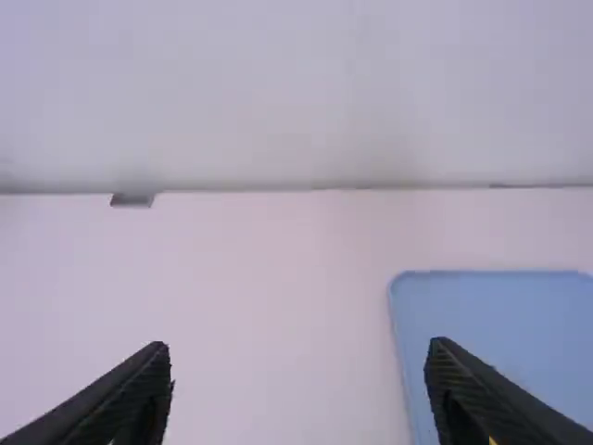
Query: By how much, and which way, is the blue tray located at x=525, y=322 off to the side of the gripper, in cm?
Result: right 26.4 centimetres
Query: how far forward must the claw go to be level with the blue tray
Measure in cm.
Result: about 26.0 centimetres
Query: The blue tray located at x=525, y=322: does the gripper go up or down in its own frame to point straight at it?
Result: down
